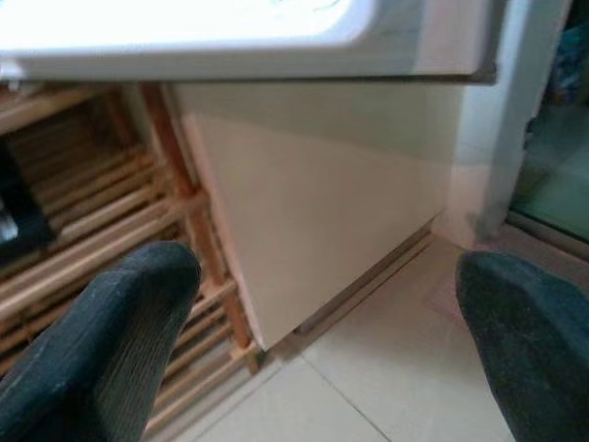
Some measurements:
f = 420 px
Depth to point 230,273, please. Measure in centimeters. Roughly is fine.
about 68 cm
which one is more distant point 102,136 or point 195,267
point 102,136
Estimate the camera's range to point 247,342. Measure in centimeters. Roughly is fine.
about 80 cm
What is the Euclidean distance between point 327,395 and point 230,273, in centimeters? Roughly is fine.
about 32 cm
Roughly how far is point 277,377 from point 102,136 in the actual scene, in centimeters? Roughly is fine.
about 55 cm
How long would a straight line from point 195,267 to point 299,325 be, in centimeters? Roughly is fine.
about 83 cm
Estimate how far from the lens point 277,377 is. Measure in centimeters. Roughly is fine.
about 83 cm
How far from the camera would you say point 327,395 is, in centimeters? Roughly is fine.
about 80 cm
